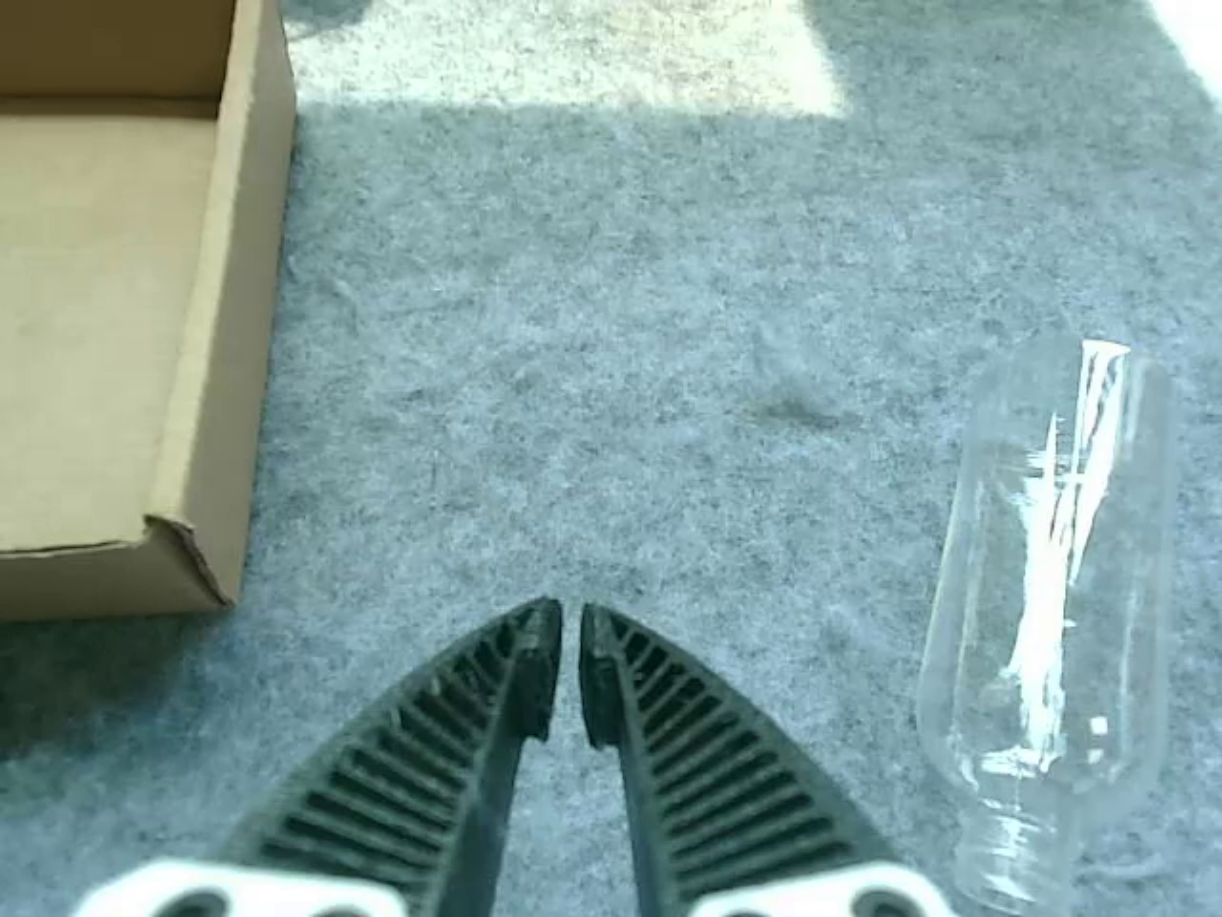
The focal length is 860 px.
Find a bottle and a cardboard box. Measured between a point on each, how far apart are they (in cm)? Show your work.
Bottle: pixel (1041, 692), depth ≈ 18.3 cm
Cardboard box: pixel (146, 109), depth ≈ 23.2 cm
Difference in the image plane ≈ 26.1 cm
Depth difference = 23.2 - 18.3 = 4.9 cm
Distance = √(difference in the image plane² + depth difference²) = √(26.1² + 4.9²) = 26.6 cm
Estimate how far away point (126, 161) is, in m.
0.222
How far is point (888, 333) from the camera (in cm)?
22.7
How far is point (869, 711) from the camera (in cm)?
17.7
